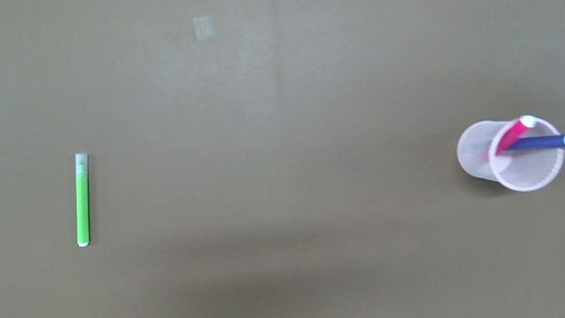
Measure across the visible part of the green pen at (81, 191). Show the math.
Physical size: about 13.3 cm
Edge pixels: (81, 153), (83, 246)
Size in the image = sqrt((83 - 81)^2 + (246 - 153)^2) = 93 px
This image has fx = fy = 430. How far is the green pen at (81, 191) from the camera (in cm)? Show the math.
Depth = focal length * physical size / size in the image = 430 * 13.3 / 93 = 61.5 cm
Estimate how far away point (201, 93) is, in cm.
59.3
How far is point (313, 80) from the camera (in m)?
0.594
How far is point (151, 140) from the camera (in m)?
0.600
